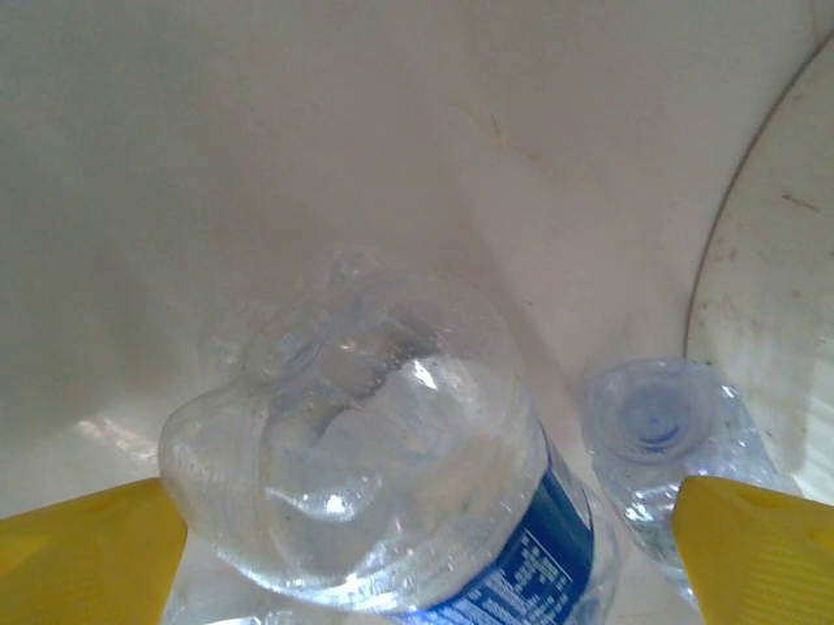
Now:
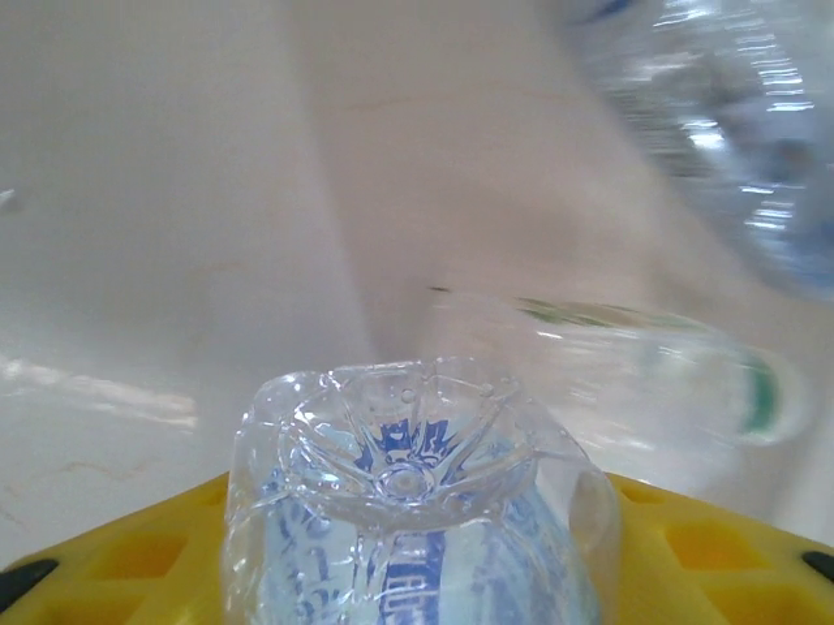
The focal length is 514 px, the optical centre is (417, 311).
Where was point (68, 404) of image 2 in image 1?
out of view
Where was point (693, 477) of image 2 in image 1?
out of view
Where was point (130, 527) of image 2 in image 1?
on the gripper
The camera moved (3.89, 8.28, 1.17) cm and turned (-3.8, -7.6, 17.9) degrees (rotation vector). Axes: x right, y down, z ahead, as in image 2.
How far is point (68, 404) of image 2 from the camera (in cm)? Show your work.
In image 1: out of view, so can't triangulate
Depth ≈ 12.5 cm
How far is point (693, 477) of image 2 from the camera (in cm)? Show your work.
In image 1: out of view, so can't triangulate
Depth ≈ 27.3 cm
